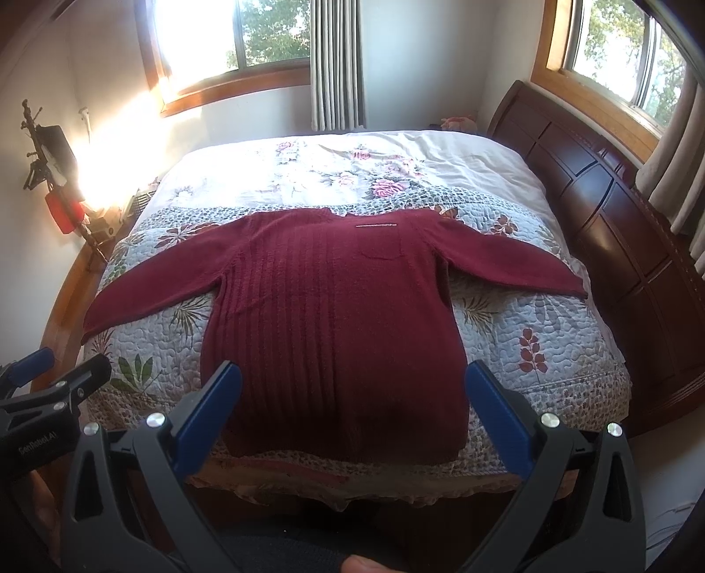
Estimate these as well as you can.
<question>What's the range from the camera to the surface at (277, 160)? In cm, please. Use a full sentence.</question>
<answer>The estimated depth of the surface at (277, 160) from the camera is 118.1 centimeters.</answer>
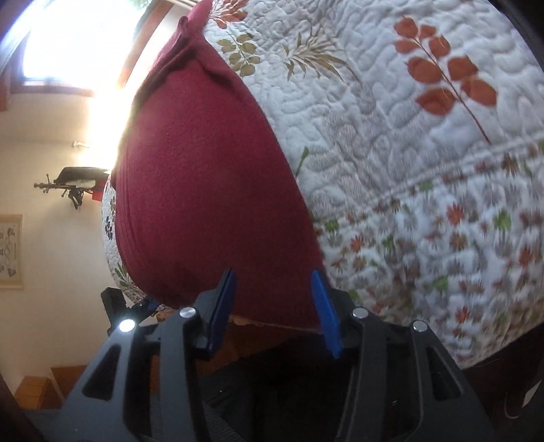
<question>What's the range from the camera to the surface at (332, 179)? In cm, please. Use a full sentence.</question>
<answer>The estimated depth of the surface at (332, 179) from the camera is 17.6 centimeters.</answer>
